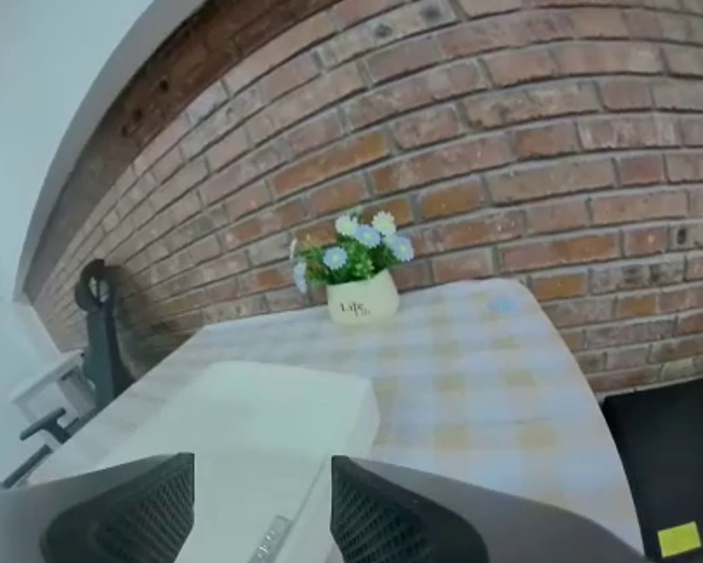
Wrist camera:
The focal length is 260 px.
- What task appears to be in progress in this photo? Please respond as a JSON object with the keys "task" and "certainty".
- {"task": "possibly approaching or manipulating the white box-like object between the gripper's fingers", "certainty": "low"}
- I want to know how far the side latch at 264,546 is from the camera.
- 106 mm.
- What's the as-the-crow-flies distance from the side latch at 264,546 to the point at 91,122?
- 932 mm.
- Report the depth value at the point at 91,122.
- 435 mm.
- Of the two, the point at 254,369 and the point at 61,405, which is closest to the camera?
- The point at 254,369.
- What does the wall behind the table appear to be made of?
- The wall appears to be made of bricks joined with mortar.
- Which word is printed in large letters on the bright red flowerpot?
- The flowerpot is cream or off-white rather than bright red, and the large word printed on it appears to be "Life".
